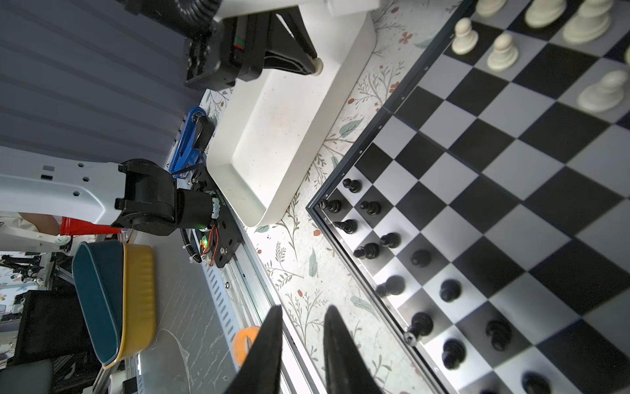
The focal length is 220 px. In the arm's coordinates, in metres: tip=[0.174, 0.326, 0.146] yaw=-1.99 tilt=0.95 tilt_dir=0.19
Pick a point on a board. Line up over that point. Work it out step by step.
Board: at (493, 173)
Spot straight below the gripper: (375, 292)
Error right in the picture: about 0.079 m
Error up in the picture: about 0.073 m
Picture right, in the arm's axes = (cos(yaw), sin(yaw)) = (cos(-1.99), sin(-1.99)) = (-0.407, -0.913)
Picture up, in the arm's axes = (-sin(yaw), cos(yaw)) = (0.913, -0.407)
Move = error right * picture right + error up * picture up = 0.079 * (-0.407, -0.913) + 0.073 * (0.913, -0.407) = (0.034, -0.102) m
New position = tip + move = (0.174, 0.326) + (0.034, -0.102) = (0.208, 0.224) m
Distance to move = sqrt(0.034^2 + (-0.102)^2) = 0.108 m
Lined up already (within 0.02 m)? 0.108 >= 0.02, so no
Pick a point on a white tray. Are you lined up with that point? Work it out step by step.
White tray: at (283, 110)
Spot straight below the gripper: (375, 292)
Error right in the picture: about -0.135 m
Error up in the picture: about 0.218 m
Picture right, in the arm's axes = (cos(yaw), sin(yaw)) = (cos(-1.99), sin(-1.99)) = (-0.407, -0.913)
Picture up, in the arm's axes = (-sin(yaw), cos(yaw)) = (0.913, -0.407)
Move = error right * picture right + error up * picture up = -0.135 * (-0.407, -0.913) + 0.218 * (0.913, -0.407) = (0.254, 0.035) m
New position = tip + move = (0.174, 0.326) + (0.254, 0.035) = (0.428, 0.361) m
Distance to move = sqrt(0.254^2 + 0.035^2) = 0.256 m
Lined up (within 0.02 m)? 0.256 >= 0.02, so no
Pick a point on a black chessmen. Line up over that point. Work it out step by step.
Black chessmen: at (353, 185)
Spot straight below the gripper: (375, 292)
Error right in the picture: about -0.022 m
Error up in the picture: about 0.083 m
Picture right, in the arm's axes = (cos(yaw), sin(yaw)) = (cos(-1.99), sin(-1.99)) = (-0.407, -0.913)
Picture up, in the arm's axes = (-sin(yaw), cos(yaw)) = (0.913, -0.407)
Move = error right * picture right + error up * picture up = -0.022 * (-0.407, -0.913) + 0.083 * (0.913, -0.407) = (0.085, -0.014) m
New position = tip + move = (0.174, 0.326) + (0.085, -0.014) = (0.259, 0.312) m
Distance to move = sqrt(0.085^2 + (-0.014)^2) = 0.086 m
Lined up already (within 0.02 m)? 0.086 >= 0.02, so no
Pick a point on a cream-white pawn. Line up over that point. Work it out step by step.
Cream-white pawn: at (504, 55)
Spot straight below the gripper: (375, 292)
Error right in the picture: about 0.097 m
Error up in the picture: about 0.145 m
Picture right, in the arm's axes = (cos(yaw), sin(yaw)) = (cos(-1.99), sin(-1.99)) = (-0.407, -0.913)
Picture up, in the arm's axes = (-sin(yaw), cos(yaw)) = (0.913, -0.407)
Move = error right * picture right + error up * picture up = 0.097 * (-0.407, -0.913) + 0.145 * (0.913, -0.407) = (0.093, -0.148) m
New position = tip + move = (0.174, 0.326) + (0.093, -0.148) = (0.267, 0.178) m
Distance to move = sqrt(0.093^2 + (-0.148)^2) = 0.175 m
Lined up already (within 0.02 m)? 0.175 >= 0.02, so no
